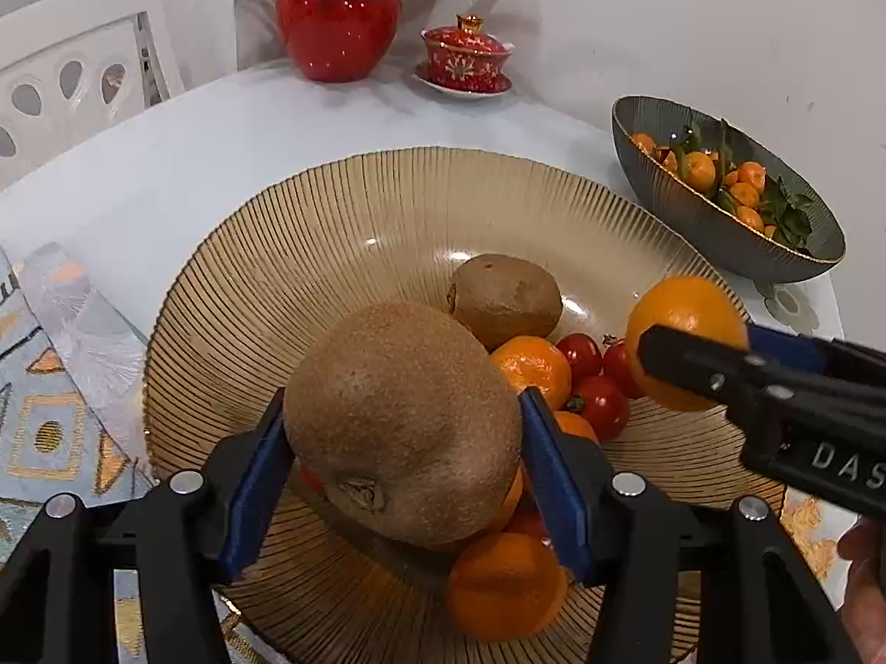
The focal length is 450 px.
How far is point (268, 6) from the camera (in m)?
0.52
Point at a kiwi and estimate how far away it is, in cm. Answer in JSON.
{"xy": [398, 410], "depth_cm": 8.6}
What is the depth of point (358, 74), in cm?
52.0
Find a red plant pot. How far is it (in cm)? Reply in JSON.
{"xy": [337, 40], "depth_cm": 46.3}
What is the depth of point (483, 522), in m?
0.10
